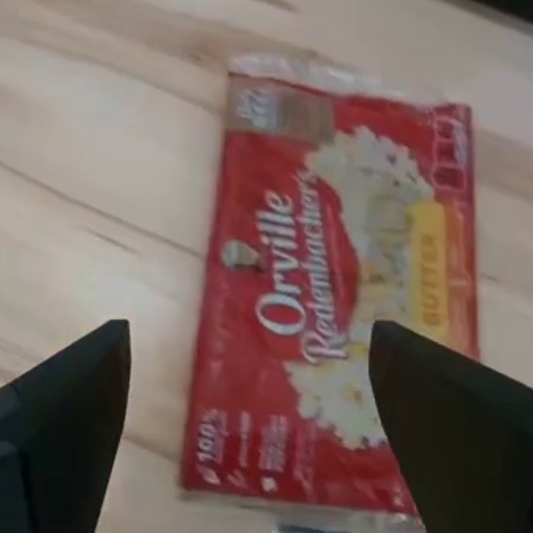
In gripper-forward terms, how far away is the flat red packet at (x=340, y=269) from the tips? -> 72 mm or so.
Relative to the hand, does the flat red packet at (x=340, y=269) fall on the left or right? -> Right, that's it.
